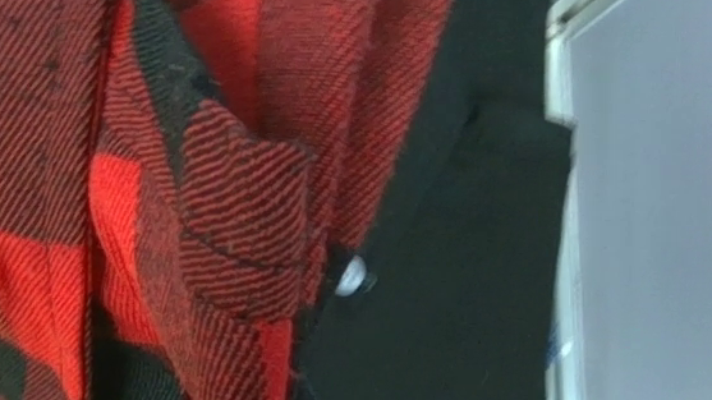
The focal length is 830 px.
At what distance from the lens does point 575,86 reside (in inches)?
17.77

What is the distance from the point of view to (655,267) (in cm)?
38.6

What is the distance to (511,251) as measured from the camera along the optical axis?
1.094 ft

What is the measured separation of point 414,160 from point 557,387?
0.573 feet

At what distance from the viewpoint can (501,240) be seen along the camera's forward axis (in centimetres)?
33.2

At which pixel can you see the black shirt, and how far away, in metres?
(454, 318), 0.320 metres

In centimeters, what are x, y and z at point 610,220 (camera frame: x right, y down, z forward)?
(12.2, 1.1, 41.8)

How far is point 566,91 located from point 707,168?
0.109 m

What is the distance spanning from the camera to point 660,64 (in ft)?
1.290

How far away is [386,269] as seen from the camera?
0.309 meters

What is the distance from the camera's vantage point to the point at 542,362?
0.336 m

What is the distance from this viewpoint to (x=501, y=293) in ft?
1.083

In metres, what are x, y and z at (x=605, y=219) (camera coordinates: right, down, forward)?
(0.121, 0.011, 0.422)

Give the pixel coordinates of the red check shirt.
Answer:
[88,183]

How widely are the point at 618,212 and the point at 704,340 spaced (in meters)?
0.081
